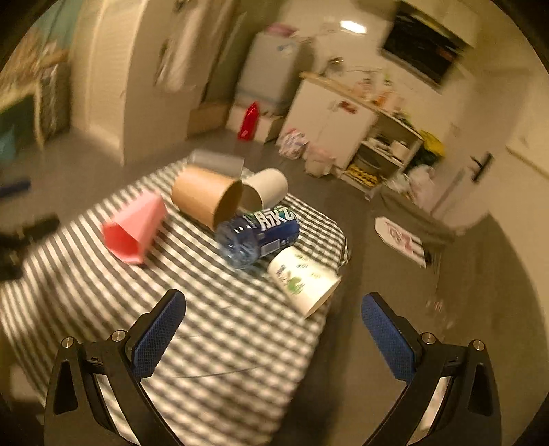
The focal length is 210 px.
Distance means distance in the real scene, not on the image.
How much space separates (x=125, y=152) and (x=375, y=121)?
209.0 cm

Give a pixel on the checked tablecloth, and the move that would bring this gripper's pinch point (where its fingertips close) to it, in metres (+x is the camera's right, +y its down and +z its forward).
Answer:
(223,343), offset (-0.060, 0.092, 0.084)

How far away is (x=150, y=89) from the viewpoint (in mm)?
893

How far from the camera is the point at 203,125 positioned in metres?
1.66

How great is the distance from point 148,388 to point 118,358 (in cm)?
16.9

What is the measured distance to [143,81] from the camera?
2.641 feet

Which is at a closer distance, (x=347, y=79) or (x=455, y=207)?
(x=455, y=207)

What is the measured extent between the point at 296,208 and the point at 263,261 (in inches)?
6.77

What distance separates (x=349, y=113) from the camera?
5.137 ft

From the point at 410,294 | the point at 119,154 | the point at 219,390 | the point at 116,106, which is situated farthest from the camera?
the point at 119,154

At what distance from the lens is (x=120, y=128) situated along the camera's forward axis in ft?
2.97

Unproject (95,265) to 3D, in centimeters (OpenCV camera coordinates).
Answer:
(-24.1, 4.6, 20.7)

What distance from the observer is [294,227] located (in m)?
0.31

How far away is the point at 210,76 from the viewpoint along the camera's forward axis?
1333mm

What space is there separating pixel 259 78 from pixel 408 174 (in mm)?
1645

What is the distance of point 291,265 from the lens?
264 millimetres

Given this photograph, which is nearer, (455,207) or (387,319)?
(387,319)

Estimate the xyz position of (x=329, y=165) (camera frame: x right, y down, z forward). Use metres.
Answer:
(0.465, -0.548, 1.690)
